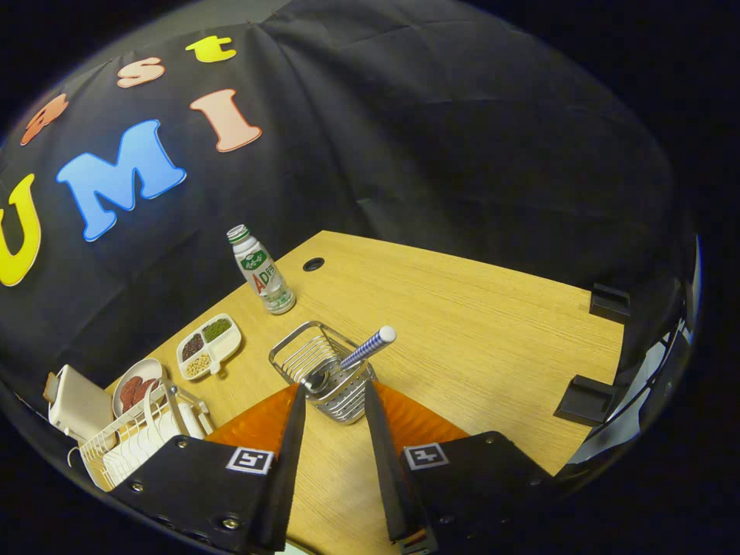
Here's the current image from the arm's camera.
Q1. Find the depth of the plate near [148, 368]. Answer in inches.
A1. 14 in

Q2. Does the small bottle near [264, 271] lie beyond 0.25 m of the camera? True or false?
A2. true

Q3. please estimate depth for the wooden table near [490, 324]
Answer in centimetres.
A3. 30 cm

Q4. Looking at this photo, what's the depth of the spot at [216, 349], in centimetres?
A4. 37 cm

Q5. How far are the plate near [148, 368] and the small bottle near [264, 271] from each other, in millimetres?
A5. 389 mm

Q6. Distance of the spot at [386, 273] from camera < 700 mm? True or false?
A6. true

